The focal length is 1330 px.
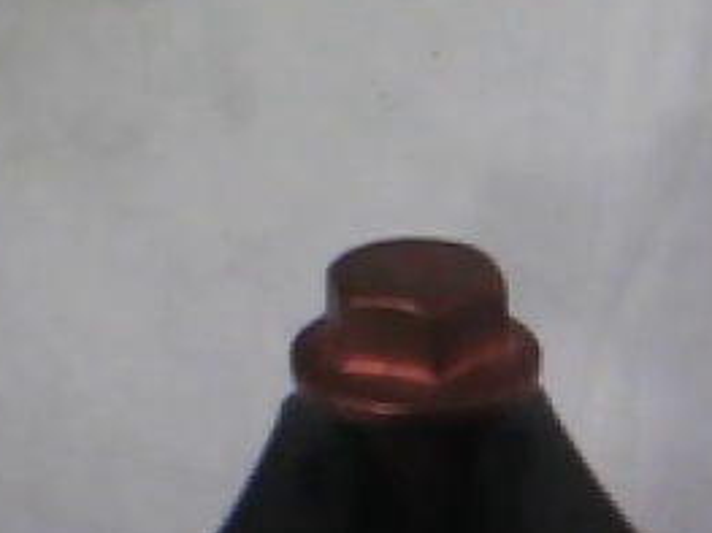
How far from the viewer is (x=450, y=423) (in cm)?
9.9

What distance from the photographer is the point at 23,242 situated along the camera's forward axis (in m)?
0.23

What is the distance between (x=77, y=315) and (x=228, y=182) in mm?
34

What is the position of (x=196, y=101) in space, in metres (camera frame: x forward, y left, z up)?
(0.222, 0.027, 0.028)

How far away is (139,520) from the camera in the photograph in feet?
0.74

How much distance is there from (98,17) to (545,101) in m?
0.08

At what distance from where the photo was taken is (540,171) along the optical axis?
210 mm

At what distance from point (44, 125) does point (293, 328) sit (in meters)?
0.06

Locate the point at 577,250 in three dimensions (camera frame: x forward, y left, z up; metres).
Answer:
(0.209, -0.035, 0.003)

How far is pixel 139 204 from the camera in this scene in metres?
0.22

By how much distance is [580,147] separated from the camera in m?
0.21

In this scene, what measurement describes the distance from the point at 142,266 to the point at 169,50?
0.04 metres

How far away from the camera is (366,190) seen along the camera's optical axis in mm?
216

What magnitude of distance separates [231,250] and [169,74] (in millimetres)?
32

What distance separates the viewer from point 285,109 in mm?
219

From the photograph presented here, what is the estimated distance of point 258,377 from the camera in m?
0.22

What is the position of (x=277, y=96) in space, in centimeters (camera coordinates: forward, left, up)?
(21.9, 1.3, 2.8)

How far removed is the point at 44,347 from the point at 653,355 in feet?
0.33
